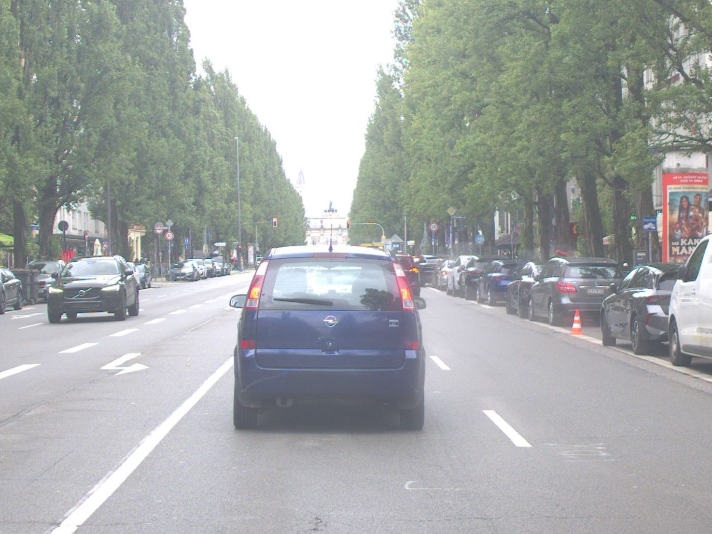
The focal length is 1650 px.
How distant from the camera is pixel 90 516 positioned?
31.6 ft

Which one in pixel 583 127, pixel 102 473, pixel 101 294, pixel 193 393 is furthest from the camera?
pixel 583 127

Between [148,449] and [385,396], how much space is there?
6.64ft

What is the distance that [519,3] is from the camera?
197ft

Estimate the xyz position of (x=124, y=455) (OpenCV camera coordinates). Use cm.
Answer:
(-176, 142, 1257)

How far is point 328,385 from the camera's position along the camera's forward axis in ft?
44.3

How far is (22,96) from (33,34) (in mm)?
3388

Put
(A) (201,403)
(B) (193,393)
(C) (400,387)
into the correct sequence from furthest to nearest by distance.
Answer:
(B) (193,393), (A) (201,403), (C) (400,387)

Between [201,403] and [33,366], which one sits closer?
[201,403]

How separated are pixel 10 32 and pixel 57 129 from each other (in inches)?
309

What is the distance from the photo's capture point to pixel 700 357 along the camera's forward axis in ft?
75.4

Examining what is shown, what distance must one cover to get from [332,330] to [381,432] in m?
1.34

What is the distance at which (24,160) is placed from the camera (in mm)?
72263

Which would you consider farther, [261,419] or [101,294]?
[101,294]

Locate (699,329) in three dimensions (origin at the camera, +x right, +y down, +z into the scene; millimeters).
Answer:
(4636, 839, 22309)

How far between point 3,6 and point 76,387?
179ft

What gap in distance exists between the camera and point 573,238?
7420cm

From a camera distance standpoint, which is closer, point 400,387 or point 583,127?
point 400,387

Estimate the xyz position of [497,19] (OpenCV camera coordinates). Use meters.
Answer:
(5.12, -8.89, 59.76)

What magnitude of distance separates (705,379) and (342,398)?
27.8ft

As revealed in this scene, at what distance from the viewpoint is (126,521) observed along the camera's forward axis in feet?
31.0

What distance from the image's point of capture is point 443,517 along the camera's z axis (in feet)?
32.2

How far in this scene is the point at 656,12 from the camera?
43.3m
